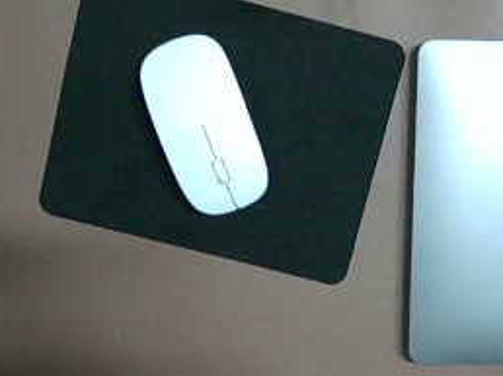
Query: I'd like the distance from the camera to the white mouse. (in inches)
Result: 18
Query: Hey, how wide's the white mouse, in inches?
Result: 2
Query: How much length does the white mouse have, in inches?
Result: 4
